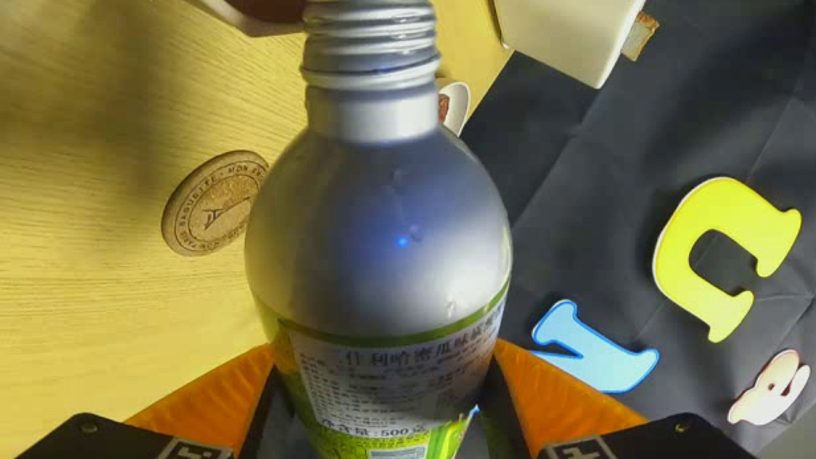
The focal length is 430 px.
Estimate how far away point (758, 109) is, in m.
0.605
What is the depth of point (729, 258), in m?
0.607
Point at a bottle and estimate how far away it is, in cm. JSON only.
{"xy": [377, 228], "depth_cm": 7.7}
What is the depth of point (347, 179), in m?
0.079
